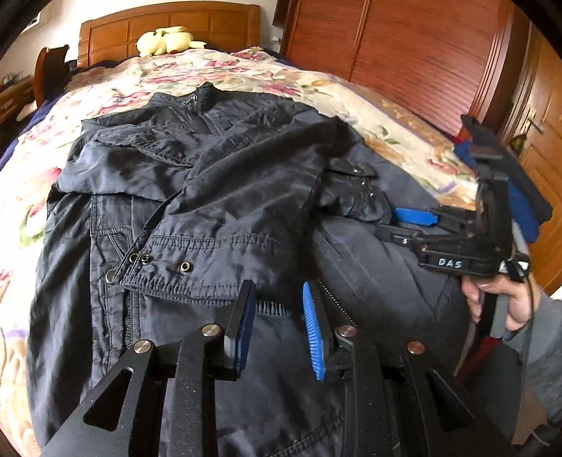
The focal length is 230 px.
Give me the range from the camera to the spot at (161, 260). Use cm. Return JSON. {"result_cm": 15.9}
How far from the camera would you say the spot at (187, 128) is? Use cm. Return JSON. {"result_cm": 34.9}
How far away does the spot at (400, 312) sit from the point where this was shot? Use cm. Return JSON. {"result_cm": 15.5}
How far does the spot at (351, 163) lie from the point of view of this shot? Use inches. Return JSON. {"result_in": 12.2}
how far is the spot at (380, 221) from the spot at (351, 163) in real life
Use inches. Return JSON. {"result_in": 4.5}
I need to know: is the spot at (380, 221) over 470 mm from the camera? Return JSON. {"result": false}
